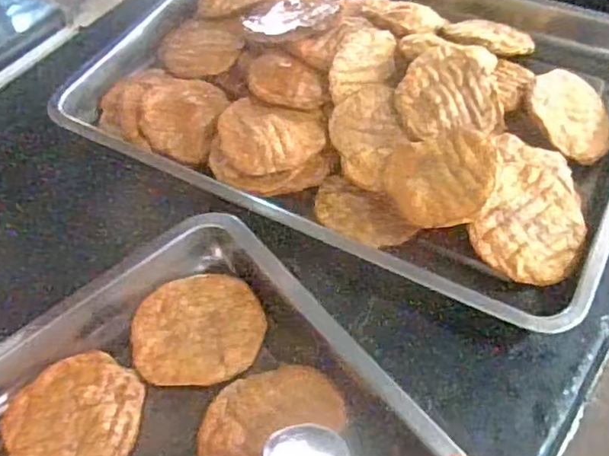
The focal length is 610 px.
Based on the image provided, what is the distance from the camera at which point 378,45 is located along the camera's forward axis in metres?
0.616

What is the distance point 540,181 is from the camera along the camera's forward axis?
0.517 metres

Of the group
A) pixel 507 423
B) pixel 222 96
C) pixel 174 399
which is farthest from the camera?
pixel 222 96

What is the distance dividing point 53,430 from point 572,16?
68.1 cm

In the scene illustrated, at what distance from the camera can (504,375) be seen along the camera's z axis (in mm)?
493

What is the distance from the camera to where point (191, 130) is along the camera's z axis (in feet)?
2.124

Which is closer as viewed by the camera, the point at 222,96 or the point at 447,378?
the point at 447,378

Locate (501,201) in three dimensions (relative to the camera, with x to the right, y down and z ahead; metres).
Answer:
(0.171, -0.023, 0.507)

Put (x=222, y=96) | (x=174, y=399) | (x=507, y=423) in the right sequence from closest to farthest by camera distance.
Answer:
(x=507, y=423), (x=174, y=399), (x=222, y=96)

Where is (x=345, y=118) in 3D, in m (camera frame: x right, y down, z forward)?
(0.041, -0.108, 0.587)

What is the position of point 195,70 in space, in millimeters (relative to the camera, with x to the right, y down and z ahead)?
(-120, -177, 688)

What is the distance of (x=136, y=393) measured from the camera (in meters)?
0.520

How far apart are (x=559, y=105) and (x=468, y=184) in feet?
0.502

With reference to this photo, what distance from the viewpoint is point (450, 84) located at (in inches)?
22.33

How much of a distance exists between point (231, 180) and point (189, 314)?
0.131 m

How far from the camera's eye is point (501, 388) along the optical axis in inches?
19.24

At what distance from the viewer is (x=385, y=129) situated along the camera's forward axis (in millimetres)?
582

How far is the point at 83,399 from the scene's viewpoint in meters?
0.522

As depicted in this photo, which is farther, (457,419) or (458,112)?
(458,112)

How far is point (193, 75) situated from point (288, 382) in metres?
0.361

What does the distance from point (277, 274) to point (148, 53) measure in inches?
14.58

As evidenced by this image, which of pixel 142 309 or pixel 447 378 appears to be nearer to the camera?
pixel 447 378

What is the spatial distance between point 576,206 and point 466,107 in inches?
5.45
